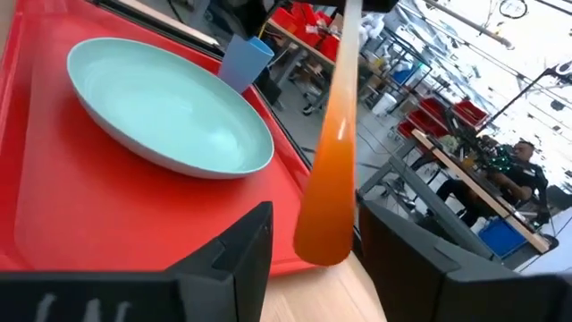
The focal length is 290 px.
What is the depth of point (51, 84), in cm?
27.8
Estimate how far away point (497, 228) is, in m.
2.135
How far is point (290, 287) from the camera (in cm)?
27.9
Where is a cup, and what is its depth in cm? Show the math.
Position in the image: (248, 54)
Edge pixels: (227, 48), (258, 73)
Apparent size = √((258 - 227)² + (73 - 48)²) = 40 px
Real size ≈ 6.7 cm
Distance from the camera = focal length × real size / apparent size = 290 × 6.7 / 40 = 48.6 cm
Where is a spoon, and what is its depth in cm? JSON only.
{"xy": [324, 226], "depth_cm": 9.7}
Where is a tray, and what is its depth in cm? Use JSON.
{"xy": [104, 213], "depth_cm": 21.7}
